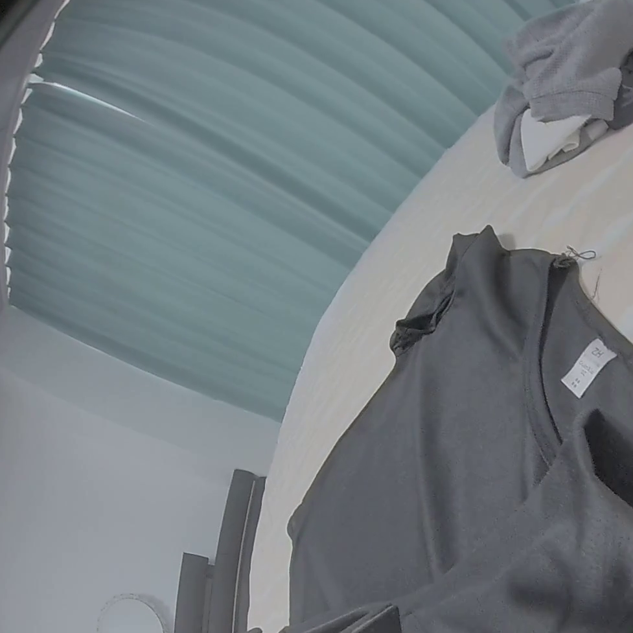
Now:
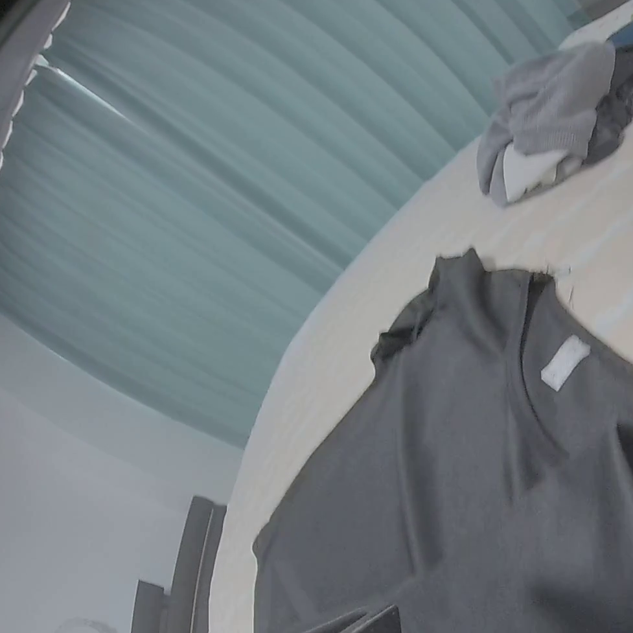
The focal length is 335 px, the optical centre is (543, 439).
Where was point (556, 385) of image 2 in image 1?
[578, 391]
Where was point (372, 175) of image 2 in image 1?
[393, 146]
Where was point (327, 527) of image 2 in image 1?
[353, 520]
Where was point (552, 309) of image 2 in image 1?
[576, 302]
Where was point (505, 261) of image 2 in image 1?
[525, 241]
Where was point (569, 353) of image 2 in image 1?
[593, 357]
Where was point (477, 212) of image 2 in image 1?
[498, 182]
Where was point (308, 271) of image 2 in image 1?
[335, 247]
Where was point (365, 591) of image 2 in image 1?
[387, 592]
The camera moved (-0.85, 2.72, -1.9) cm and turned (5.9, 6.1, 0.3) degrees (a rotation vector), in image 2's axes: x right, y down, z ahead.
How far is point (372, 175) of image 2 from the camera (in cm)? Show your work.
In image 1: (393, 146)
Lens distortion: too large to triangulate
Depth: about 111.7 cm
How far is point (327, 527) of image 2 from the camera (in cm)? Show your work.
In image 1: (353, 520)
Lens distortion: too large to triangulate
Depth: about 30.8 cm
